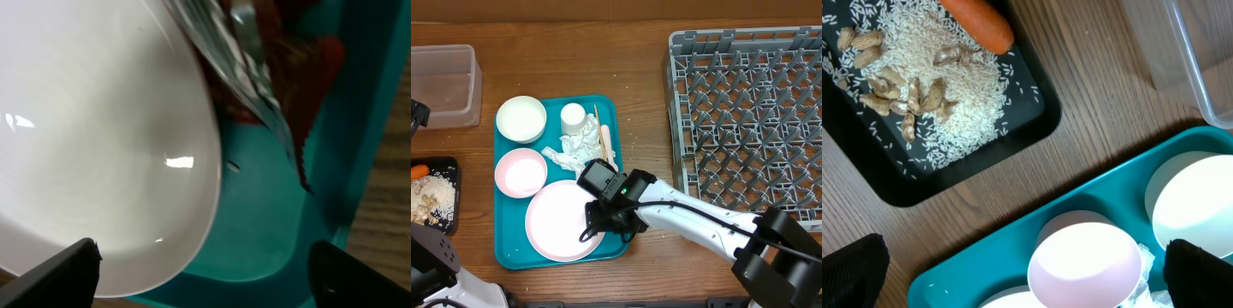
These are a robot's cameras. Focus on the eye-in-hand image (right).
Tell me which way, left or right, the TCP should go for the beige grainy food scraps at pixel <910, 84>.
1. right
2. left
2
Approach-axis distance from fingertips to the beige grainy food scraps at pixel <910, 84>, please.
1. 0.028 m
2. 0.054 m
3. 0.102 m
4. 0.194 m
4
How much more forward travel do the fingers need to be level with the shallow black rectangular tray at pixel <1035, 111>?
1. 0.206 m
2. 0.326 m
1
